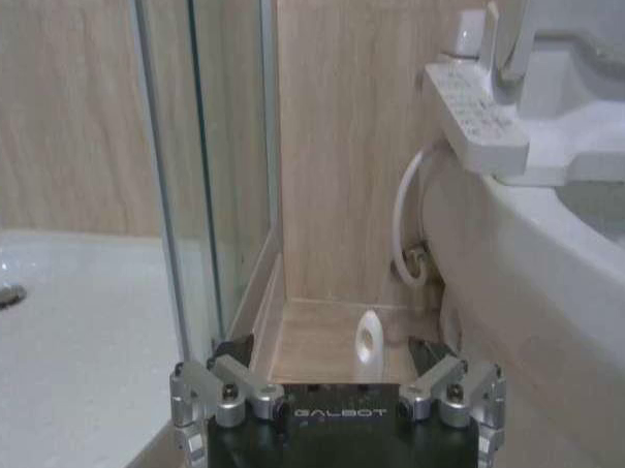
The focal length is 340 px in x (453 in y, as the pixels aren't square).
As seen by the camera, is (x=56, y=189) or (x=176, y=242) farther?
(x=56, y=189)

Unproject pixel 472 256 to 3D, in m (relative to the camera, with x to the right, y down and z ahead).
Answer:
(0.239, 0.025, 0.495)

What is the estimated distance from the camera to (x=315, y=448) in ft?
0.395

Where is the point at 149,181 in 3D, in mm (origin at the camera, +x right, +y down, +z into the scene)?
(-454, -110, 940)

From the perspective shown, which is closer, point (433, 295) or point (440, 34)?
point (440, 34)

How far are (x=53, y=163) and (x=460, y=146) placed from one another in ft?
3.563

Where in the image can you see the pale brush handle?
(370,344)

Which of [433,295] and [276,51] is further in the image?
[433,295]

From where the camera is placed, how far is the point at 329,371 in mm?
779

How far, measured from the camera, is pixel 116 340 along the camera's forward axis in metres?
0.639

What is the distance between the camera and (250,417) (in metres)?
0.137

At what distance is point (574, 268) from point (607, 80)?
0.279 m

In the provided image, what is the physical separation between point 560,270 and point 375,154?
545 millimetres

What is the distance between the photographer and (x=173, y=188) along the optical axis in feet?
1.542

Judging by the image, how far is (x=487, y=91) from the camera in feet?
1.652

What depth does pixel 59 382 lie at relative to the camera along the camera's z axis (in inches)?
22.27

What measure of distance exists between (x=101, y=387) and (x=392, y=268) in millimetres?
687

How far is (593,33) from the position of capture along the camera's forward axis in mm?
442
